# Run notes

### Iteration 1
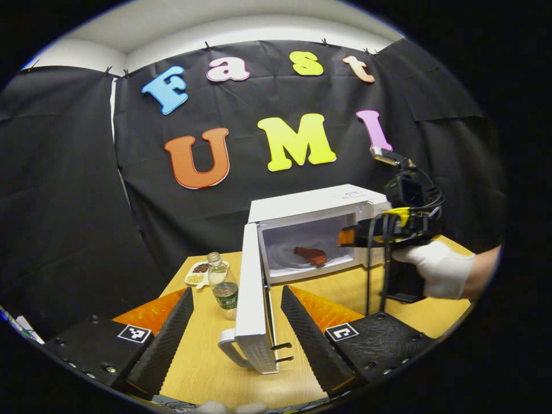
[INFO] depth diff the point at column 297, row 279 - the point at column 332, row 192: -10.1 cm
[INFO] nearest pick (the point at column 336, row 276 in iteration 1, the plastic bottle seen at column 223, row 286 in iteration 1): The plastic bottle seen at column 223, row 286 in iteration 1

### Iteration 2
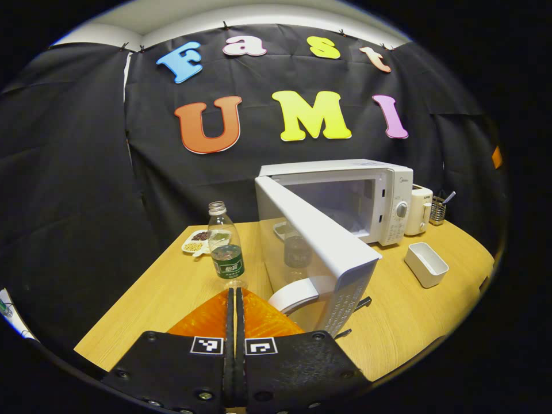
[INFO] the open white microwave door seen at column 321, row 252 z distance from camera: 11.0 cm
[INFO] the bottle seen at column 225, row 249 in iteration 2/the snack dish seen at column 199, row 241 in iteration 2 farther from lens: The snack dish
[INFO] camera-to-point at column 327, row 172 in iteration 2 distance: 37.2 cm
